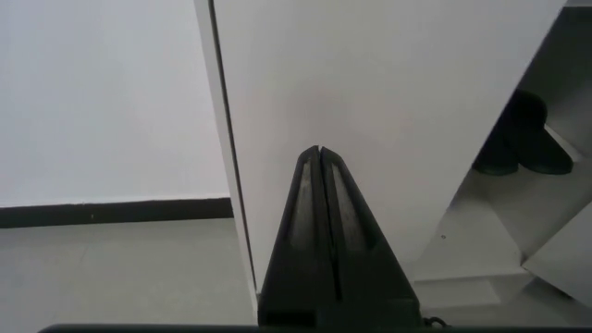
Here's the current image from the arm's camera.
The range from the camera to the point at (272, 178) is 284 mm.
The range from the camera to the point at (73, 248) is 703 mm.
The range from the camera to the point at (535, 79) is 528 mm.
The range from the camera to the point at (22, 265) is 678 mm.
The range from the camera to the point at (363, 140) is 265 mm.
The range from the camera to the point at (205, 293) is 636 mm.
